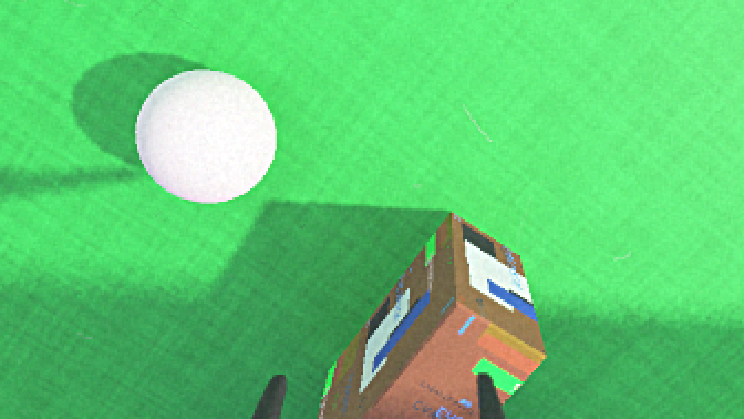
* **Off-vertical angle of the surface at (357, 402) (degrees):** 1
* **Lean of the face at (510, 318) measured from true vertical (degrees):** 0
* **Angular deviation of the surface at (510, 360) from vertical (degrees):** 90
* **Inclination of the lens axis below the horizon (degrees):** 66
